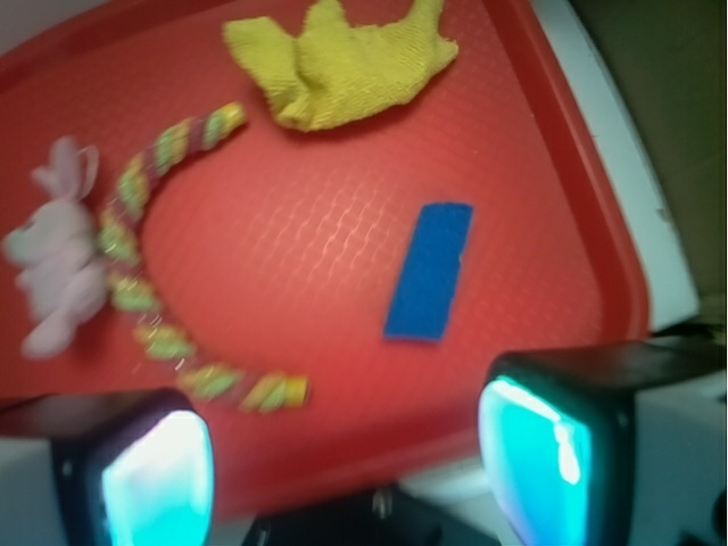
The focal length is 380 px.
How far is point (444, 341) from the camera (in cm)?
19.2
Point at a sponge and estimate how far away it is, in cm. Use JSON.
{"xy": [430, 271], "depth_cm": 18.0}
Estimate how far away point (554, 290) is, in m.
0.194
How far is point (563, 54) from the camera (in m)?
0.211
